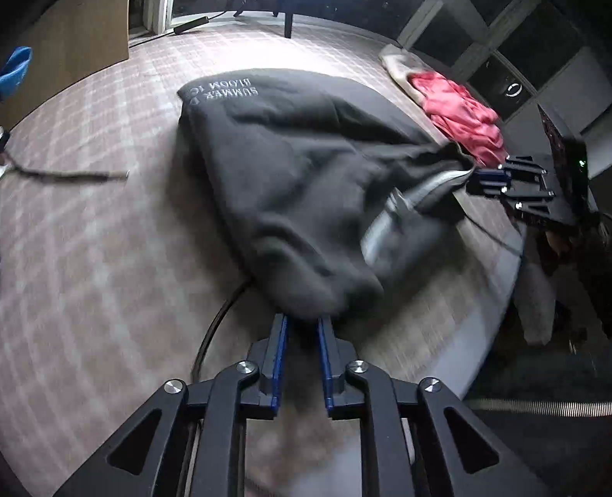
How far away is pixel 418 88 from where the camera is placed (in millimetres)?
351

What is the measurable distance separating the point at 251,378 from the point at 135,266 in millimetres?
112

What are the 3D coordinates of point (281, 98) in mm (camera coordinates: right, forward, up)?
(-18, 154, 114)

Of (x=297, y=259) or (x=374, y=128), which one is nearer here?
(x=297, y=259)

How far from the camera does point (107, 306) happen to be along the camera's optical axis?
108mm

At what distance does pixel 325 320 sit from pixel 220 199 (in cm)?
8.7

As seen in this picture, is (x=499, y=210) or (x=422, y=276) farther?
(x=499, y=210)

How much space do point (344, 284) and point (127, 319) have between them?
0.438 ft

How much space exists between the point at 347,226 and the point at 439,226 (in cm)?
10.0

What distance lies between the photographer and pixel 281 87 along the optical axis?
159 mm

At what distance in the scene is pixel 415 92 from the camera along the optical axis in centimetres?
35.1

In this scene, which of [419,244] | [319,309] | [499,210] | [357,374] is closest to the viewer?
[357,374]

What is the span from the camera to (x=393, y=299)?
0.176 meters

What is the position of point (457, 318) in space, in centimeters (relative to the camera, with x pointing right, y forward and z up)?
(15.2, 19.5, -6.8)

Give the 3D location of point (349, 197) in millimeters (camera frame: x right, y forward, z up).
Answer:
(27, 141, 31)

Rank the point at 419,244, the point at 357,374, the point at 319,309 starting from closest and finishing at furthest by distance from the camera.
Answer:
the point at 357,374, the point at 319,309, the point at 419,244

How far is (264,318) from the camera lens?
0.141 m

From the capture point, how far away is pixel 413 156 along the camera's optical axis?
0.590 ft

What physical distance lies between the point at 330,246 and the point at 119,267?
13.6cm

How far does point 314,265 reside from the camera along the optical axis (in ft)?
0.397

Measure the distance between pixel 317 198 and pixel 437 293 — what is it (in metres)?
0.146

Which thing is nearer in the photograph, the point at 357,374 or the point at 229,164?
the point at 357,374

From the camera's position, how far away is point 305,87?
0.167 meters
